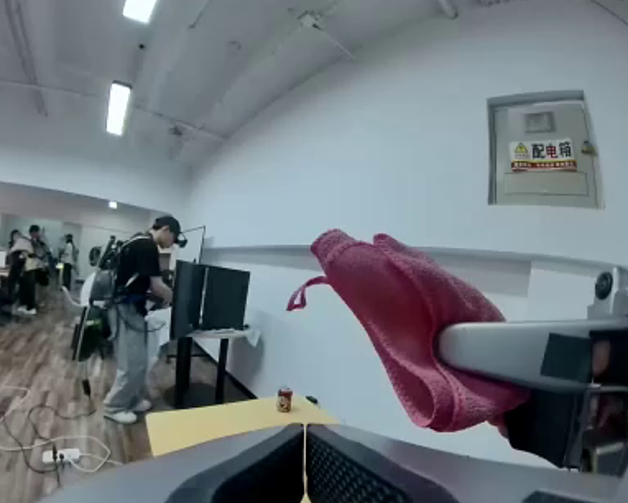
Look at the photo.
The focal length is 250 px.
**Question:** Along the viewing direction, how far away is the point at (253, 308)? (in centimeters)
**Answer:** 227.9 cm

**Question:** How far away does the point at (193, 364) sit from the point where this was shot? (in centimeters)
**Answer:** 264.7 cm

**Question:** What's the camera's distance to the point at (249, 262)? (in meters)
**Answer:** 2.518 m

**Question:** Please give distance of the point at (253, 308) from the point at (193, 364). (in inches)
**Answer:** 51.0 in

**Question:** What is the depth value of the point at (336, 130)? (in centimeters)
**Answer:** 182.9 cm

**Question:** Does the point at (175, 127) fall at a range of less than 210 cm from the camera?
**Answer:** no

